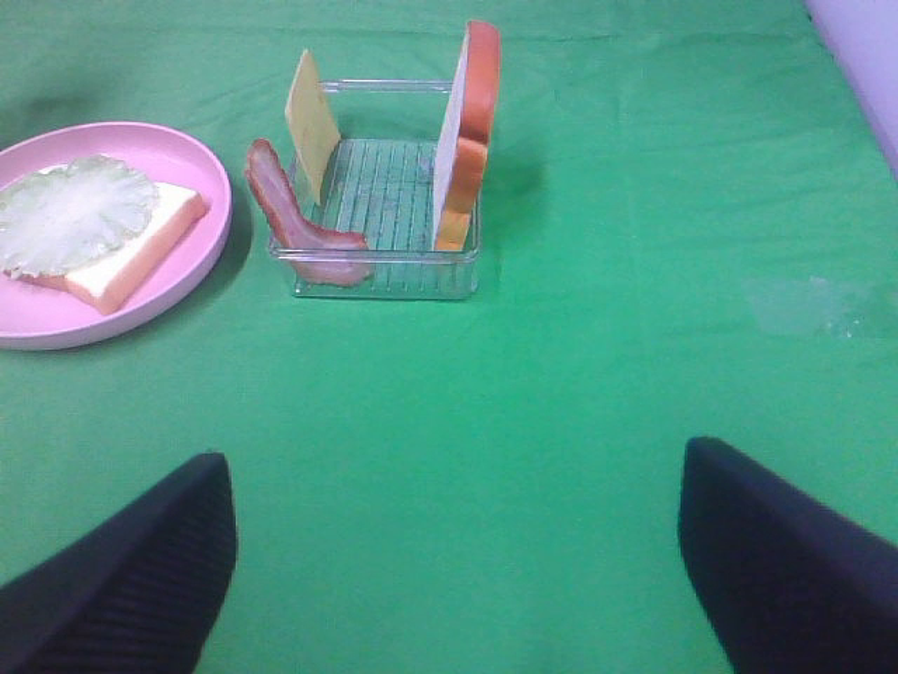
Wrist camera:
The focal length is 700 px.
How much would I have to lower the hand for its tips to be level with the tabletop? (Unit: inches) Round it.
9 in.
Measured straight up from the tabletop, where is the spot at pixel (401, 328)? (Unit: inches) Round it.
0 in.
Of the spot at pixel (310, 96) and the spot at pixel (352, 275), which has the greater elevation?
The spot at pixel (310, 96).
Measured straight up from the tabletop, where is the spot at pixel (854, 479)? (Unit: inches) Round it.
0 in.
